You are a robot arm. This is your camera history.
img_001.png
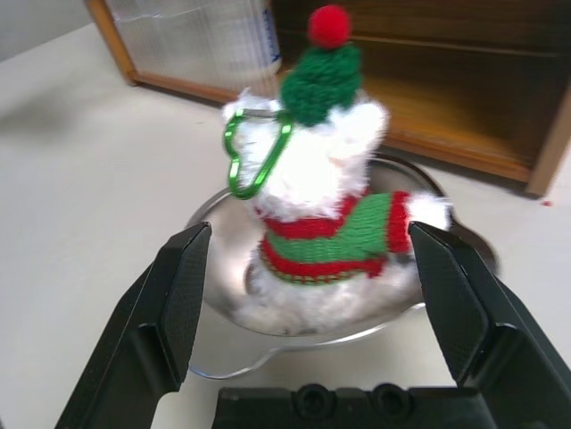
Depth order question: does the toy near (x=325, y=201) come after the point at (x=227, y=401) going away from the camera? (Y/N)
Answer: Y
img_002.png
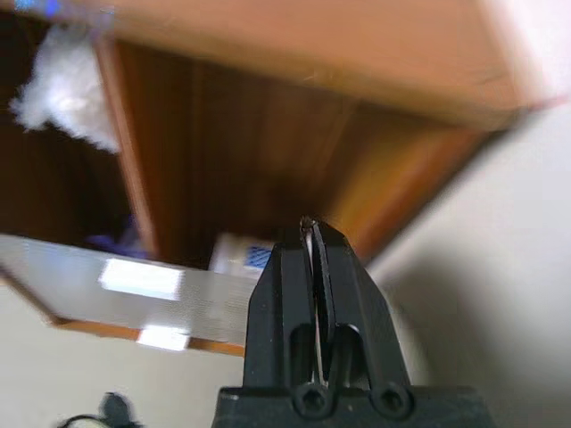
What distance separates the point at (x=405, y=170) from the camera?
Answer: 198 mm
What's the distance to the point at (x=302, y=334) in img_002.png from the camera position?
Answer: 71 mm
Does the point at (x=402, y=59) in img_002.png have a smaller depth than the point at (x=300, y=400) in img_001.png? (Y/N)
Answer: N
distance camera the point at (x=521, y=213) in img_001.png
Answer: 225 mm
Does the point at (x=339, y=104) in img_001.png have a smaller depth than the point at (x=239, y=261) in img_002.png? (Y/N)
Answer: Y
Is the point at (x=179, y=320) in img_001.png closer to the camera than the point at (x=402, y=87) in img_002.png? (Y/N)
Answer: Y
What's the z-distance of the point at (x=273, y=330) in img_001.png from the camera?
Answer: 186 mm
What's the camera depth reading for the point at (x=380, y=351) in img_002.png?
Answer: 67 mm
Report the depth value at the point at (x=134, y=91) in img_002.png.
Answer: 180 mm
